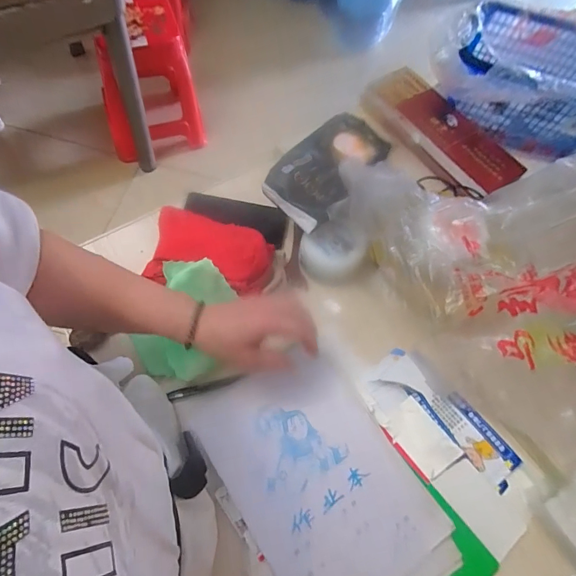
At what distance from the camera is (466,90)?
0.645 metres

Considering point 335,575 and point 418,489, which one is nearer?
point 335,575

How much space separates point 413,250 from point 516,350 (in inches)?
5.62

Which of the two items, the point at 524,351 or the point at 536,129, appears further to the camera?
the point at 536,129

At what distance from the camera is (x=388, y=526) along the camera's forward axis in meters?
0.453

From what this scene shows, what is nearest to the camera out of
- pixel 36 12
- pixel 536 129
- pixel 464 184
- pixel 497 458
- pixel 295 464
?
pixel 295 464

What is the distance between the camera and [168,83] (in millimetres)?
2129

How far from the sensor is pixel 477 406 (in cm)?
52.0

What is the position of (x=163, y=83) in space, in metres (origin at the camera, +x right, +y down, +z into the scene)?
(-0.711, -1.152, 2.141)

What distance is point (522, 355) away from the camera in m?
0.423

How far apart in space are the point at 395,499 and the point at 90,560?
1.203ft

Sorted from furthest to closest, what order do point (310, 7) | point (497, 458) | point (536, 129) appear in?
point (310, 7) → point (536, 129) → point (497, 458)

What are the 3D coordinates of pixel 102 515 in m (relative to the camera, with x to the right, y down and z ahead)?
(-0.104, 0.126, 0.212)

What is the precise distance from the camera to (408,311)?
430 mm

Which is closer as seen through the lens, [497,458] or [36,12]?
[497,458]

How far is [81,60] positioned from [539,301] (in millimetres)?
2180

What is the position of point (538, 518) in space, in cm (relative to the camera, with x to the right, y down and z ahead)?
(29.8, 27.6, 50.5)

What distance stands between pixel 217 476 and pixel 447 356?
29.7 cm

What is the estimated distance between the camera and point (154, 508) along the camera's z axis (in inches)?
10.94

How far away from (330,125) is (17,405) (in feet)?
1.746

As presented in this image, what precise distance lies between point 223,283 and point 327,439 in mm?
233

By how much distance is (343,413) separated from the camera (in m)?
0.501

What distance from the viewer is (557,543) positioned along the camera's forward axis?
0.493 m
